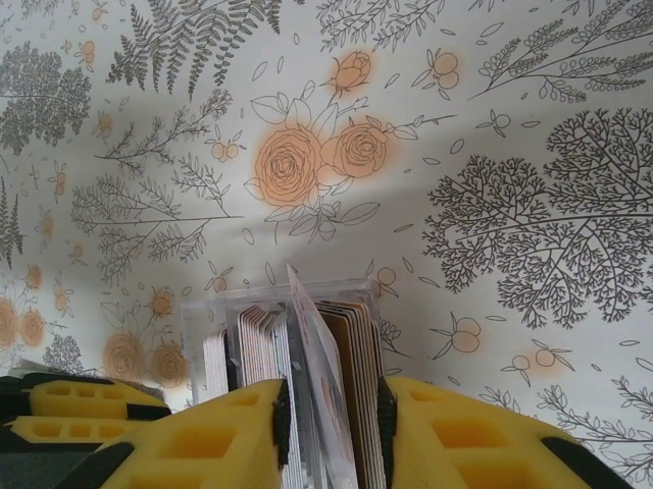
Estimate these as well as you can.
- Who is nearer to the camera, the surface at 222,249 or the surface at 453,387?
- The surface at 453,387, I think.
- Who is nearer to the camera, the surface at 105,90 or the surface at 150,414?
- The surface at 150,414, I think.
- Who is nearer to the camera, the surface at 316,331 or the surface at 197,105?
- The surface at 316,331, I think.
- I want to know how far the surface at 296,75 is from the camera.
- It's 208 mm away.
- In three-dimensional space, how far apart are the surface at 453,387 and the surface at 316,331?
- Roughly 79 mm.
